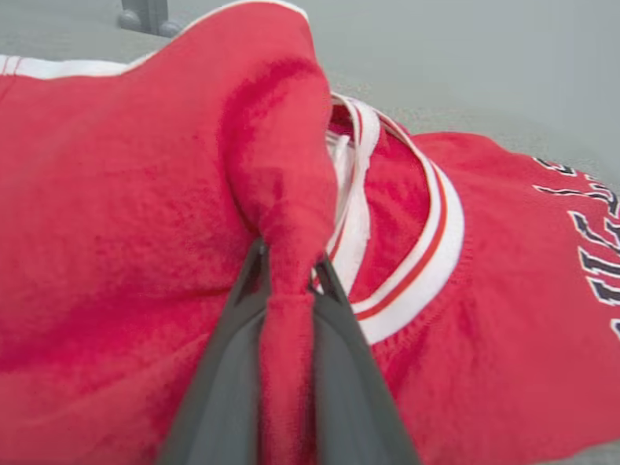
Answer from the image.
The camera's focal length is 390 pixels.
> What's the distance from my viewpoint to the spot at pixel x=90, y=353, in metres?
Roughly 0.096 metres.
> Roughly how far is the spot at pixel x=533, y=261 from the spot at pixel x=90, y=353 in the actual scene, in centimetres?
Roughly 16.9 centimetres.
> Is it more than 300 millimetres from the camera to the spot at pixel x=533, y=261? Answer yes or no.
No.
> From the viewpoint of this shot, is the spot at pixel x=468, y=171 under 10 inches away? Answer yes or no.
Yes.
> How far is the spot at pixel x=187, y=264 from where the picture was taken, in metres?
Roughly 0.098 metres.
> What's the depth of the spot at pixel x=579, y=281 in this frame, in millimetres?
Roughly 179 millimetres.
